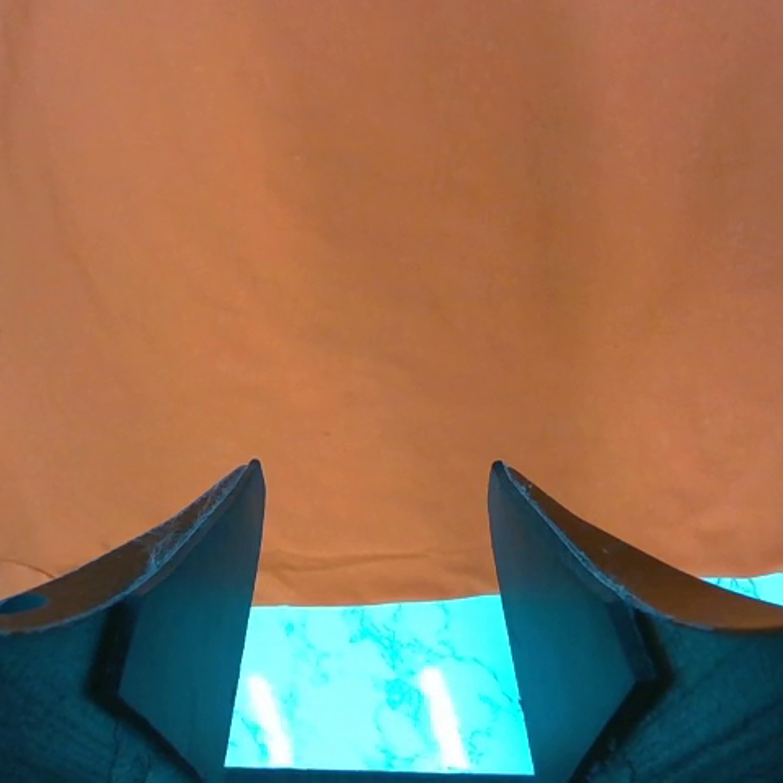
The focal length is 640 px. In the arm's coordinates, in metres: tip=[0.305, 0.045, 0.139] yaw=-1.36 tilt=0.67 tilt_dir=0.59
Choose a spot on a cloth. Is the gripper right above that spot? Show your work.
Cloth: pixel (376, 248)
Where the gripper would land: (462, 368)
Offset right in the picture: about -0.036 m
Offset up in the picture: about 0.050 m
Picture right, in the arm's axes = (cos(yaw), sin(yaw)) = (cos(-1.36), sin(-1.36)) = (0.209, -0.978)
Picture up, in the arm's axes = (-sin(yaw), cos(yaw)) = (0.978, 0.209)
Move = offset right * picture right + offset up * picture up = -0.036 * (0.209, -0.978) + 0.050 * (0.978, 0.209) = (0.041, 0.046) m
Goal = tip + move = (0.305, 0.045) + (0.041, 0.046) = (0.346, 0.091) m
Distance to move = sqrt(0.041^2 + 0.046^2) = 0.062 m
Lined up (within 0.02 m)? 0.062 >= 0.02, so no
